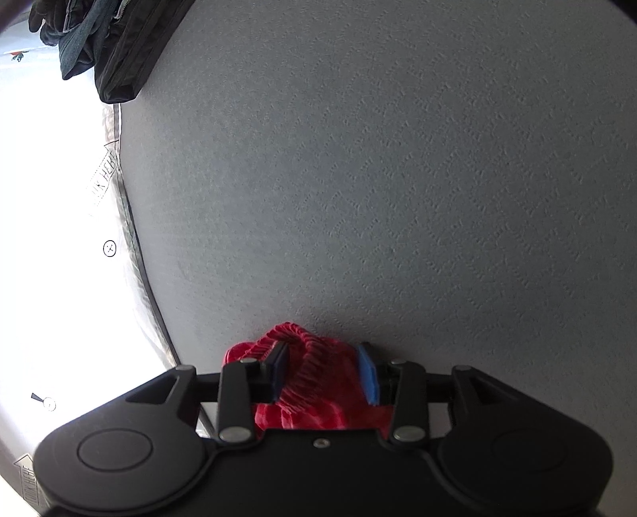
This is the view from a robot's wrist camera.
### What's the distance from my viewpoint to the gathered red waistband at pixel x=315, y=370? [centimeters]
13.6 centimetres

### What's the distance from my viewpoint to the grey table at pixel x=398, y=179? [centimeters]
12.6 centimetres

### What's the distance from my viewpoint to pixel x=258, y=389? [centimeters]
9.4 centimetres

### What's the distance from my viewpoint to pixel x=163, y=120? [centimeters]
24.5 centimetres

